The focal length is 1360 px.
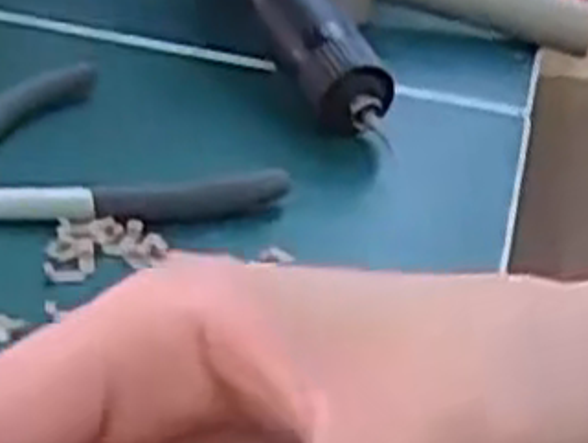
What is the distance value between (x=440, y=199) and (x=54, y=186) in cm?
21.2

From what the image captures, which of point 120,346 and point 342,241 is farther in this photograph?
point 342,241

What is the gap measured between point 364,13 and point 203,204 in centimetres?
22.1

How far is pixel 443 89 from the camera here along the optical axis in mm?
580

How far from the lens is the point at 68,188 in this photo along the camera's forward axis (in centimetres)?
44.2

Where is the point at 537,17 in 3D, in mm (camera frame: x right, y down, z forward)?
(115, -96, 643)

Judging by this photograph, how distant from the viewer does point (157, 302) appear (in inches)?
8.09

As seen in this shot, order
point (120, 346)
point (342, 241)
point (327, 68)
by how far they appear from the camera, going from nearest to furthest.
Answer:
point (120, 346)
point (327, 68)
point (342, 241)

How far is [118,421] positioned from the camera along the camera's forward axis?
203 millimetres

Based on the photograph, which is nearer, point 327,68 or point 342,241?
point 327,68

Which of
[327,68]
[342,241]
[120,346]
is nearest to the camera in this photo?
[120,346]

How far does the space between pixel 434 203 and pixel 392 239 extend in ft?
0.083

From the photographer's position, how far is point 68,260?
1.383 ft

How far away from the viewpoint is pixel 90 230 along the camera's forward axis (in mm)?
434

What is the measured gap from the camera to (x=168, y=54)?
0.589 m

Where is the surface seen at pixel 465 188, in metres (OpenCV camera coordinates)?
(0.076, -0.015, 0.600)

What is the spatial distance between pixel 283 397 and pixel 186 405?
0.016 metres

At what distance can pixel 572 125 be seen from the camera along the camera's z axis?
1435 millimetres

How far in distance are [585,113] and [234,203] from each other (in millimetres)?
1031

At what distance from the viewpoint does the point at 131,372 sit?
20.2 cm

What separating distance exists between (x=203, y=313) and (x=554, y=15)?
477 millimetres

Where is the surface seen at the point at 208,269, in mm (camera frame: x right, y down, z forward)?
(-13, 7, 212)

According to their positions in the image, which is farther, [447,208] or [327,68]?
[447,208]
